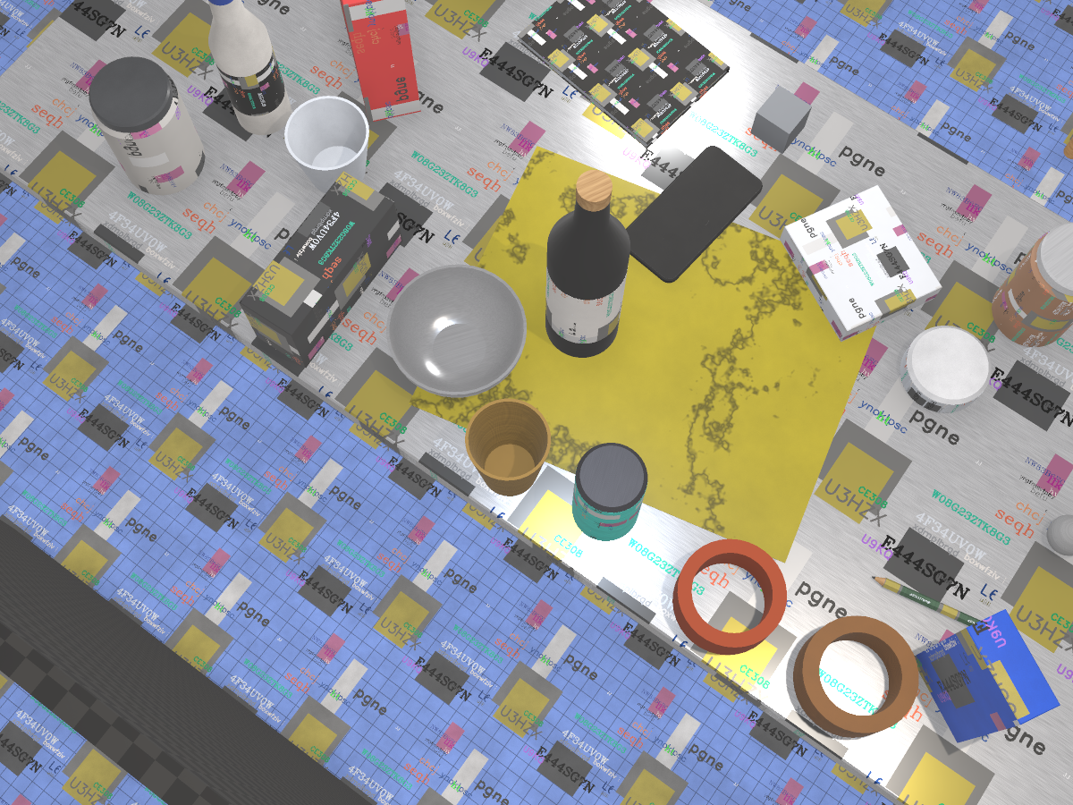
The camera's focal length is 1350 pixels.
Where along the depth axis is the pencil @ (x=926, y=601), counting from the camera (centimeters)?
approx. 130 centimetres
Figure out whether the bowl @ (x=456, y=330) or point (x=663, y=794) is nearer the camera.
the bowl @ (x=456, y=330)
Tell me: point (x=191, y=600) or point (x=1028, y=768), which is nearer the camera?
point (x=1028, y=768)
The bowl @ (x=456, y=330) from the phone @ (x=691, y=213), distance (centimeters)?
approx. 28 centimetres
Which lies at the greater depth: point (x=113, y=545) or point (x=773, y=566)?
point (x=113, y=545)
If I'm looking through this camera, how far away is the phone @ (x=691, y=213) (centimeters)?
approx. 144 centimetres
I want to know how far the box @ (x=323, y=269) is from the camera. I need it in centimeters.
approx. 132 centimetres
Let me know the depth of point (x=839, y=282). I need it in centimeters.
approx. 138 centimetres
